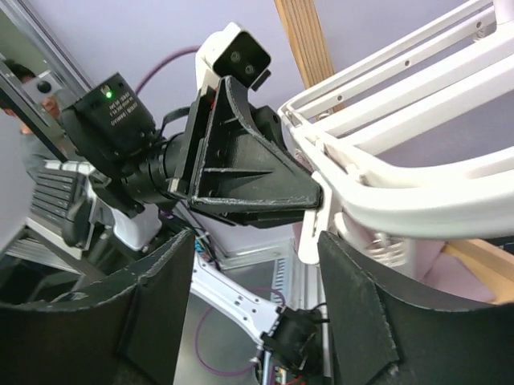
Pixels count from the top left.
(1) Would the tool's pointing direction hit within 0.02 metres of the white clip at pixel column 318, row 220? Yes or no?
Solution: no
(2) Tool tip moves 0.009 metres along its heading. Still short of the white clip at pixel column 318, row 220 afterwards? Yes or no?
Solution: yes
